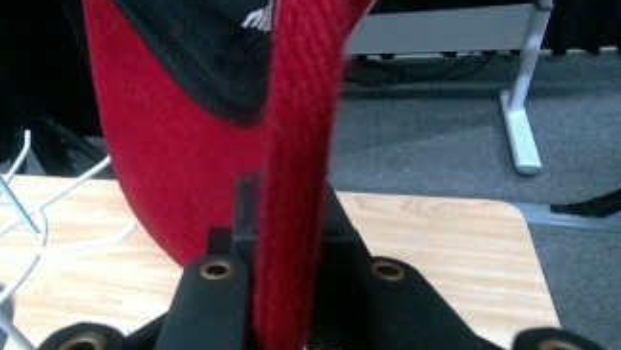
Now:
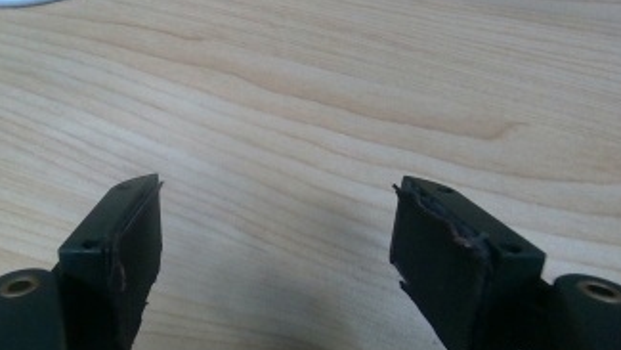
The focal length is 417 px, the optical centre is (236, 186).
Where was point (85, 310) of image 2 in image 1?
on the gripper
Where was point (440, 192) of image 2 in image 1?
on the gripper
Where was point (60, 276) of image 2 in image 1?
on the gripper
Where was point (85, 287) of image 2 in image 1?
on the gripper
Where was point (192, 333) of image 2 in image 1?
out of view
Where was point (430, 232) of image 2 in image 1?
on the gripper
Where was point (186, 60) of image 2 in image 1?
out of view
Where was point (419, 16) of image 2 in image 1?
out of view
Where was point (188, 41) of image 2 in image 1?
out of view
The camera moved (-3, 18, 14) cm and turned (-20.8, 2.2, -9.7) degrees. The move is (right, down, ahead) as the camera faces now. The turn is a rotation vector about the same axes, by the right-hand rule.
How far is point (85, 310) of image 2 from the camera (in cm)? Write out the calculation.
Match in image 1: it moves with the camera, so can't triangulate
Depth: about 7.0 cm
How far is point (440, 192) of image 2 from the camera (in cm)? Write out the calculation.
Match in image 1: it moves with the camera, so can't triangulate
Depth: about 8.7 cm
